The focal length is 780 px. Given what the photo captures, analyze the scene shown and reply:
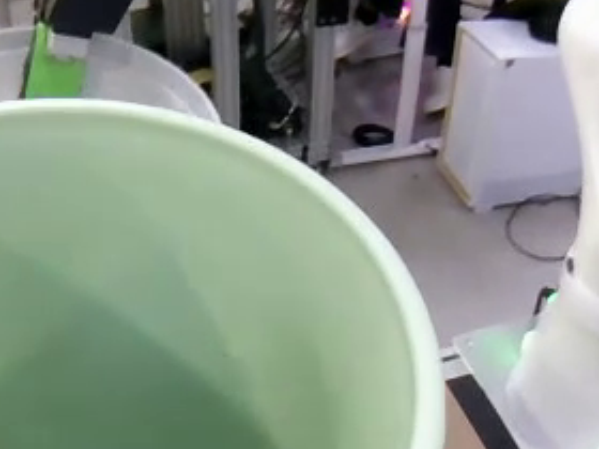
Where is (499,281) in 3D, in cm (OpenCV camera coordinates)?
(54.3, 14.2, 205.4)

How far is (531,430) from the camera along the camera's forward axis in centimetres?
68.6

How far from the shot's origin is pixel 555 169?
7.407 ft

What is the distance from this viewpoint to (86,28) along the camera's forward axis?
0.928 feet

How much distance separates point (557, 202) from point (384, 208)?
57.3 centimetres

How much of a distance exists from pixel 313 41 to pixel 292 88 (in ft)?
1.020

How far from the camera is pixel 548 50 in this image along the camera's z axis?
6.610 feet

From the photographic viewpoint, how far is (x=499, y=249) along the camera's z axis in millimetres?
2153

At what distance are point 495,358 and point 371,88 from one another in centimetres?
211.3

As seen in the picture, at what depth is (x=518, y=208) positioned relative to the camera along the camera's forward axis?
2.310m

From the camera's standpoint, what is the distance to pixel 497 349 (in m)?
0.773

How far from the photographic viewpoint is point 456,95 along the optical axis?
2.230 meters

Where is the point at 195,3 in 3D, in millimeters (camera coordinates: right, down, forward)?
(-307, -705, 2386)

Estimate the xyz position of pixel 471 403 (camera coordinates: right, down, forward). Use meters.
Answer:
(0.168, 0.165, 0.718)

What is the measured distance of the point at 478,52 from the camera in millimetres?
2063
